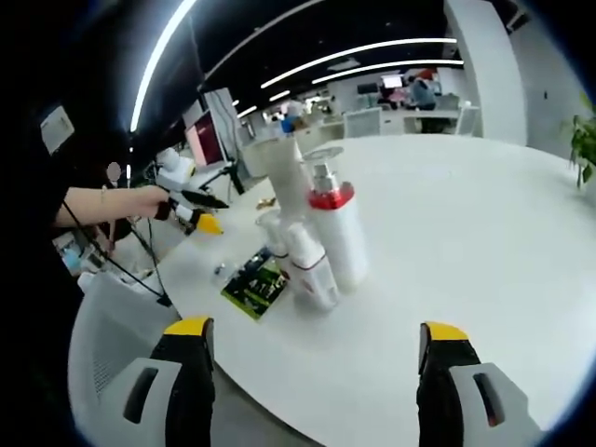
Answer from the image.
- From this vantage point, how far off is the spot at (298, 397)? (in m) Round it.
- About 0.14 meters
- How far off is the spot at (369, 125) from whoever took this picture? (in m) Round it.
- About 1.67 meters
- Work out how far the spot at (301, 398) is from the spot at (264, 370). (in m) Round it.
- About 0.06 meters
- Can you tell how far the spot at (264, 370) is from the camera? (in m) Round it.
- About 0.17 meters
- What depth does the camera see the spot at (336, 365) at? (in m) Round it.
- About 0.16 meters
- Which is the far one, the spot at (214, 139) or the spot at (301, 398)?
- The spot at (214, 139)
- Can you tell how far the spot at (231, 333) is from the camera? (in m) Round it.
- About 0.23 meters
